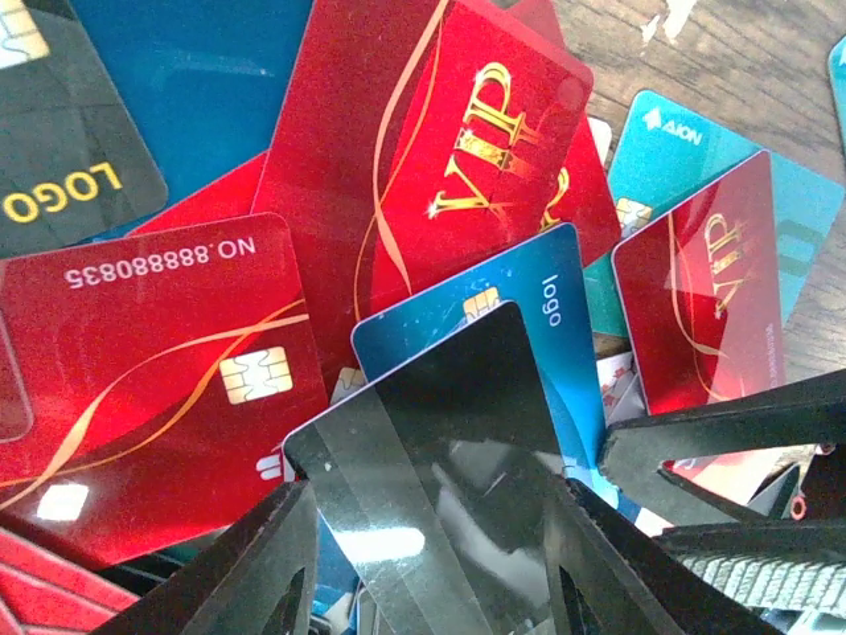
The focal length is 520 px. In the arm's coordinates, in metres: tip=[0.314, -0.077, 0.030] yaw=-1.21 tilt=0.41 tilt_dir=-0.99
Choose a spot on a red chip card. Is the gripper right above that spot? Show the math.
Red chip card: pixel (163, 344)
Spot straight below the gripper: (407, 472)
Error right in the picture ≈ -0.039 m
Error up in the picture ≈ 0.034 m
Picture right, in the arm's axes = (cos(yaw), sin(yaw)) = (cos(-1.21), sin(-1.21)) = (0.353, -0.936)
Picture up, in the arm's axes = (-sin(yaw), cos(yaw)) = (0.936, 0.353)
Move = error right · picture right + error up · picture up = -0.039 · (0.353, -0.936) + 0.034 · (0.936, 0.353) = (0.018, 0.049) m
Goal = tip + move = (0.314, -0.077) + (0.018, 0.049) = (0.332, -0.028) m
Length of the move = √(0.018² + 0.049²) = 0.052 m
Lined up (within 0.02 m)? 0.052 ≥ 0.02, so no
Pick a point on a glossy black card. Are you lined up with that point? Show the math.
Glossy black card: pixel (81, 175)
Spot straight below the gripper: (407, 472)
Error right in the picture ≈ -0.047 m
Error up in the picture ≈ 0.060 m
Picture right, in the arm's axes = (cos(yaw), sin(yaw)) = (cos(-1.21), sin(-1.21)) = (0.353, -0.936)
Picture up, in the arm's axes = (-sin(yaw), cos(yaw)) = (0.936, 0.353)
Move = error right · picture right + error up · picture up = -0.047 · (0.353, -0.936) + 0.060 · (0.936, 0.353) = (0.040, 0.065) m
Goal = tip + move = (0.314, -0.077) + (0.040, 0.065) = (0.354, -0.012) m
Length of the move = √(0.040² + 0.065²) = 0.076 m
Lined up (within 0.02 m)? 0.076 ≥ 0.02, so no
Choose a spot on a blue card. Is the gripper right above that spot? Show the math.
Blue card: pixel (674, 151)
Spot straight below the gripper: (407, 472)
Error right in the picture ≈ 0.069 m
Error up in the picture ≈ 0.061 m
Picture right, in the arm's axes = (cos(yaw), sin(yaw)) = (cos(-1.21), sin(-1.21)) = (0.353, -0.936)
Picture up, in the arm's axes = (-sin(yaw), cos(yaw)) = (0.936, 0.353)
Move = error right · picture right + error up · picture up = 0.069 · (0.353, -0.936) + 0.061 · (0.936, 0.353) = (0.081, -0.043) m
Goal = tip + move = (0.314, -0.077) + (0.081, -0.043) = (0.395, -0.120) m
Length of the move = √(0.081² + (-0.043)²) = 0.092 m
Lined up (within 0.02 m)? 0.092 ≥ 0.02, so no
